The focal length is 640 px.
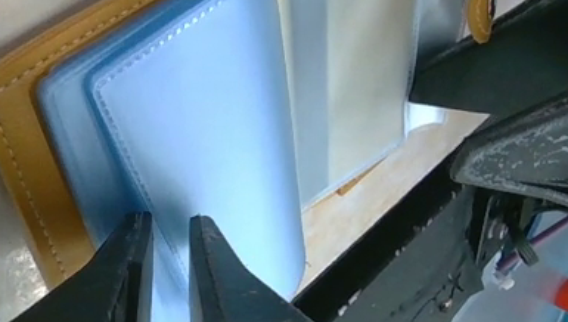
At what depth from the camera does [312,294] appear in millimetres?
283

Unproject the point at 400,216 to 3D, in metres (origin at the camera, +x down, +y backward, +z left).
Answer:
(0.027, -0.326, -0.054)

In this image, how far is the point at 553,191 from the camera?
0.20m

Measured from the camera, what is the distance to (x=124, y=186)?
0.14 m

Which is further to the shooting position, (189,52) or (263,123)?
(263,123)

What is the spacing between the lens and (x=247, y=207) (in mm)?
172

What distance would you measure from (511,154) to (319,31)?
0.06 metres

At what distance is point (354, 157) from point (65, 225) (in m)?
0.11

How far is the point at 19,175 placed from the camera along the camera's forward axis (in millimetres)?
119

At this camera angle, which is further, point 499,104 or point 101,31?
point 499,104

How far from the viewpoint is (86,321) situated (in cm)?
8.1

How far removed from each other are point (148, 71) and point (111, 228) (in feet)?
0.12

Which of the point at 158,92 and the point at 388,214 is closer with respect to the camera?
the point at 158,92

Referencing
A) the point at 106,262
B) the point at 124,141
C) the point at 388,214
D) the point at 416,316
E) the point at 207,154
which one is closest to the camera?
the point at 106,262

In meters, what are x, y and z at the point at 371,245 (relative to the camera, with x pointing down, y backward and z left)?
(0.039, -0.311, -0.039)

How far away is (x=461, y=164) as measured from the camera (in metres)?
0.19

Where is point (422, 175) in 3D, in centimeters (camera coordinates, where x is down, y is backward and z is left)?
(0.6, -30.9, -6.1)

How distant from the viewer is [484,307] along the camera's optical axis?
0.52 metres

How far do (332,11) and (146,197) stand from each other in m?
0.07

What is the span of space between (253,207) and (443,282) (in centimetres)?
24.0

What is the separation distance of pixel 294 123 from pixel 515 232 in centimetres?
25.8

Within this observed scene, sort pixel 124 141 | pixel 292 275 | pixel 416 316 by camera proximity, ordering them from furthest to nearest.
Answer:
pixel 416 316
pixel 292 275
pixel 124 141

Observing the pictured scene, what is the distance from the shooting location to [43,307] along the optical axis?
0.09 meters
